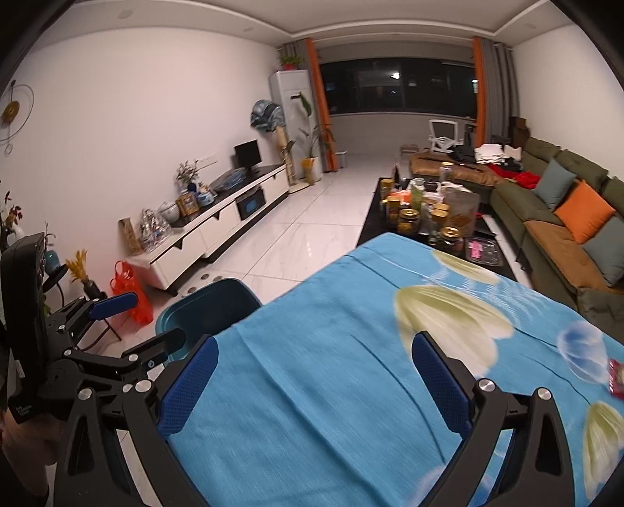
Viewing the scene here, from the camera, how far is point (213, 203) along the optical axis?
72.05 inches

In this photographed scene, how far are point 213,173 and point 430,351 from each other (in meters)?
2.560

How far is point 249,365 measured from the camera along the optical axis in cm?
24.8

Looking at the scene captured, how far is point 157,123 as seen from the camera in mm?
1394

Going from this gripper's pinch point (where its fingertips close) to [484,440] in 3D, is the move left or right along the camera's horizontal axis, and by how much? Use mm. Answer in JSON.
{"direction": "right", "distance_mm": 46}

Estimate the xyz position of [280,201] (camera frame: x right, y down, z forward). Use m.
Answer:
(-0.398, -0.870, 2.838)

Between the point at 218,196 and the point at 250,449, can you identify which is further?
the point at 218,196

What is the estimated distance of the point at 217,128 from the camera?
2.069 meters

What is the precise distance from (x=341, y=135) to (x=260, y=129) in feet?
6.740

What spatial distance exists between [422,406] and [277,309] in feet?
0.700

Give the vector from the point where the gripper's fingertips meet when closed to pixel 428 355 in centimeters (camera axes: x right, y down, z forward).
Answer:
(5.1, 0.1, -3.4)

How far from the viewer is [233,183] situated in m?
2.201

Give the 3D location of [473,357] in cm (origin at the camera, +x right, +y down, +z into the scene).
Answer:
(17.5, 9.4, 20.8)

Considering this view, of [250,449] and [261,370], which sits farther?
[261,370]

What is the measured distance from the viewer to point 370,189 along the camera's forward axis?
2816 millimetres

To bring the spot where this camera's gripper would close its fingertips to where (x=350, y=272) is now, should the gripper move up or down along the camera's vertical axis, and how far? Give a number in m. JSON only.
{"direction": "up", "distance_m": 0.036}

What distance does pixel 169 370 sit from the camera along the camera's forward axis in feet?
0.254

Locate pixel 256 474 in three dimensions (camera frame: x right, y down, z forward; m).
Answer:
(-0.050, 0.177, 0.150)

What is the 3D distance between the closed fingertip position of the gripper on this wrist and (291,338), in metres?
0.152

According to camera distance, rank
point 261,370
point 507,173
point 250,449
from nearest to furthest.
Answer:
point 250,449 → point 261,370 → point 507,173

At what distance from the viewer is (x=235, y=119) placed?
7.502ft

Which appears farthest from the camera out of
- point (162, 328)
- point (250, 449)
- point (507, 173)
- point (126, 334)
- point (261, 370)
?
point (507, 173)

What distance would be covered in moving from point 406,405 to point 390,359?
5.5 cm

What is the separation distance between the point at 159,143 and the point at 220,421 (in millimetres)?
2127

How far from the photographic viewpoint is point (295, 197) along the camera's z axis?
2.877m

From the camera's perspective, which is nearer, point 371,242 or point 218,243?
point 371,242

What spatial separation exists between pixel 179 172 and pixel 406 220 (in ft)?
6.146
